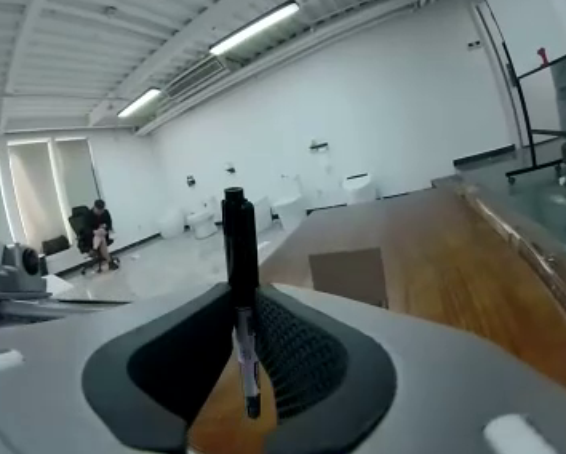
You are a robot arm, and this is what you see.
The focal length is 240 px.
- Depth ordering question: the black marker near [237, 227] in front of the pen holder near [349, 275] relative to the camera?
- yes
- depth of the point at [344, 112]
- The point at [344, 112] is at a depth of 3.00 m.
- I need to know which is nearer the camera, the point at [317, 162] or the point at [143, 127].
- Of the point at [317, 162] and the point at [143, 127], nearest the camera position is the point at [317, 162].
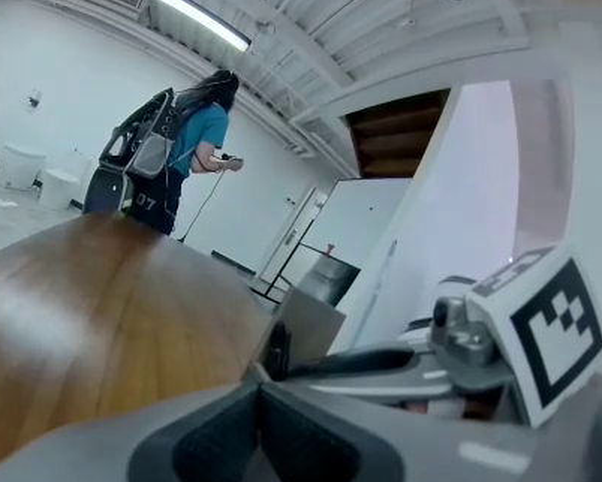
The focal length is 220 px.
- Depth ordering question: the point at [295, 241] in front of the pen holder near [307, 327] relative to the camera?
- no
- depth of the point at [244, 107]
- The point at [244, 107] is at a depth of 2.92 m.
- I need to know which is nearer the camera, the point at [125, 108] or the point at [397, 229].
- Of the point at [125, 108] and the point at [397, 229], nearest the camera position is the point at [397, 229].
